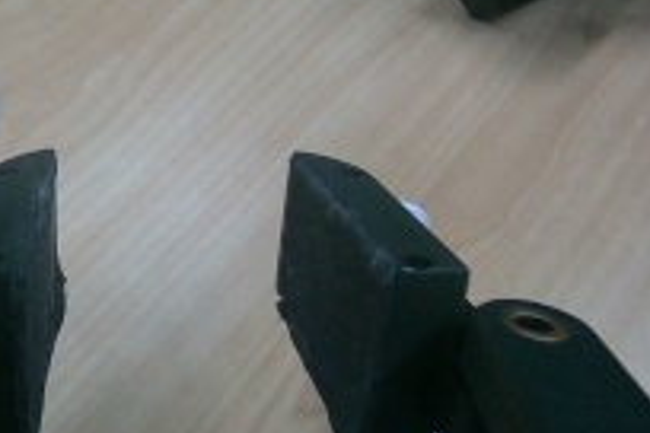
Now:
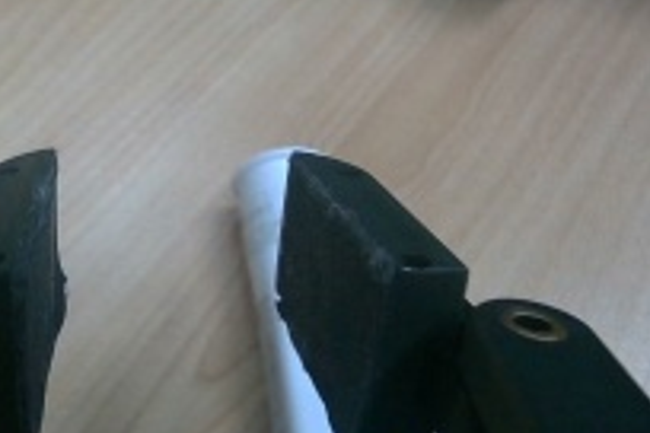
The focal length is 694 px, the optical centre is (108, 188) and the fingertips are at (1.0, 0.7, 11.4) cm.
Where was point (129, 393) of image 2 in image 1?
[234, 422]
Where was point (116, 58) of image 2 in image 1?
[211, 106]
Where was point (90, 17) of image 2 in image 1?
[185, 65]
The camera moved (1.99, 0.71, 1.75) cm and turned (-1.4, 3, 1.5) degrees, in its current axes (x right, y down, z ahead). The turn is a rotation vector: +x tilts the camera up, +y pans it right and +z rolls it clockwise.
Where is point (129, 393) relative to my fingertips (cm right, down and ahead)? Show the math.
Same point in image 1: (234, 422)
Lens distortion: small
With the camera's turn undone = (234, 422) rotated by (1.4, -3, -1.5) degrees = (202, 399)
Shift in x = 202 - 129 = 73 px
Pixels from centre = 202 - 108 = 94 px
Depth = (focal length · move right - pixels from centre · move ahead) / shift = (694 · 1.99 - 94 · 1.75) / 73 = (1381.06 - 164.5) / 73 = 1216.56 / 73 = 16.7 cm
Right of the camera = (x - centre x) · depth / focal length = (129 - 108) · 16.7 / 694 = 0.5 cm
Down from the camera = (y - centre y) · depth / focal length = (393 - 188) · 16.7 / 694 = 4.9 cm
From the fingertips = (right, down, depth) - fingertips = (0.5, 4.9, 16.7) - (1.0, 0.7, 11.4) = (-0.5, 4.2, 5.3) cm
Between the fingers? no
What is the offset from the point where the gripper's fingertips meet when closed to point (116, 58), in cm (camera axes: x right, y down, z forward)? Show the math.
Same point in image 1: (211, 106)
Lens distortion: small
With the camera's turn undone = (211, 106) rotated by (1.4, -3, -1.5) degrees = (172, 87)
Shift in x = 172 - 116 = 56 px
Pixels from centre = 172 - 108 = 64 px
Depth = (focal length · move right - pixels from centre · move ahead) / shift = (694 · 1.99 - 64 · 1.75) / 56 = (1381.06 - 112) / 56 = 1269.06 / 56 = 22.7 cm
Right of the camera = (x - centre x) · depth / focal length = (116 - 108) · 22.7 / 694 = 0.3 cm
Down from the camera = (y - centre y) · depth / focal length = (58 - 188) · 22.7 / 694 = -4.3 cm
From the fingertips = (right, down, depth) - fingertips = (0.3, -4.3, 22.7) - (1.0, 0.7, 11.4) = (-0.7, -5.0, 11.3) cm
Between the fingers? no
